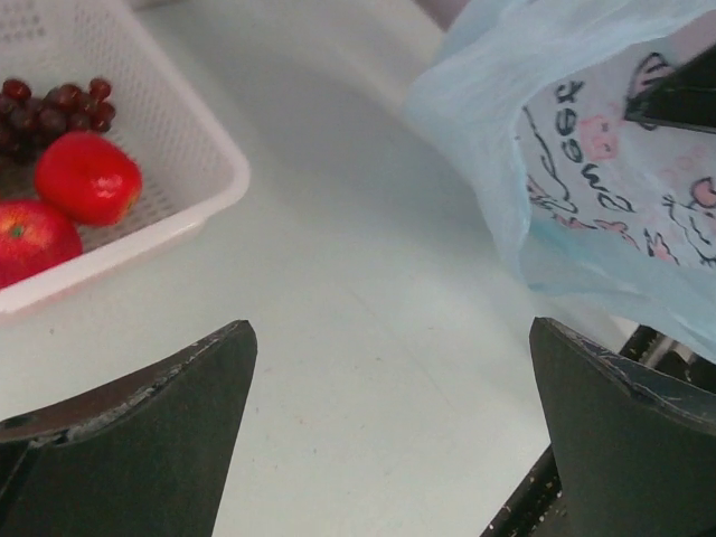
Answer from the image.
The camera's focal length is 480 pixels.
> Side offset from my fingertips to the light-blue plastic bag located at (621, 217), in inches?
6.9 inches to the right
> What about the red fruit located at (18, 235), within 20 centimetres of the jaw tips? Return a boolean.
False
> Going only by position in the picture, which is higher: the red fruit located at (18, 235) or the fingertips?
The red fruit located at (18, 235)
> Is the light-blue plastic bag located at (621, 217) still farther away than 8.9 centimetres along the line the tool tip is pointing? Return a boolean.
True
